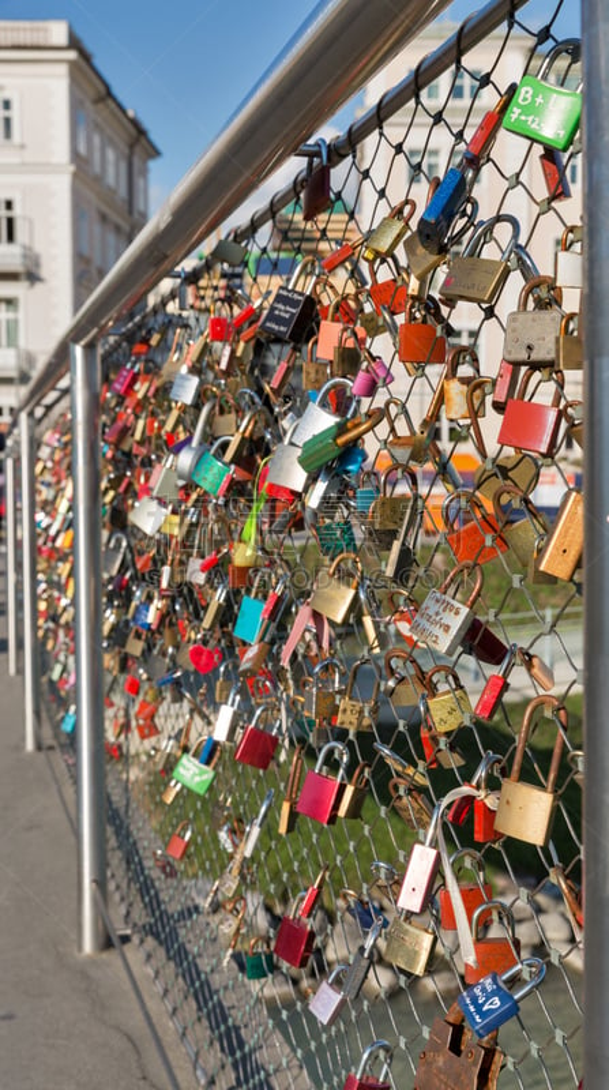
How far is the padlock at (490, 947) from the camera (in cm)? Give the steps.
Edge pixels: (491, 899), (486, 977)
True span ~ 4.9 cm
Apparent span = sqrt((491 - 486)**2 + (977 - 899)**2) = 78 px
Focal length ~ 1060 px
Depth = focal length * true span / apparent span = 1060 * 4.9 / 78 = 66.6 cm
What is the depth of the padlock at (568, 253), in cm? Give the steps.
Edge pixels: (568, 225), (568, 290)
True span ~ 3.3 cm
Apparent span = 290 - 225 = 65 px
Depth = focal length * true span / apparent span = 1060 * 3.3 / 65 = 53.8 cm
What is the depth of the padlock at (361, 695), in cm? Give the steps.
Edge pixels: (369, 657), (353, 733)
True span ~ 6.5 cm
Apparent span = sqrt((369 - 353)**2 + (733 - 657)**2) = 78 px
Depth = focal length * true span / apparent span = 1060 * 6.5 / 78 = 88.3 cm
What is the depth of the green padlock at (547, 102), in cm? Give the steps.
Edge pixels: (577, 39), (533, 142)
True span ~ 5.8 cm
Apparent span = sqrt((577 - 533)**2 + (142 - 39)**2) = 112 px
Depth = focal length * true span / apparent span = 1060 * 5.8 / 112 = 54.9 cm
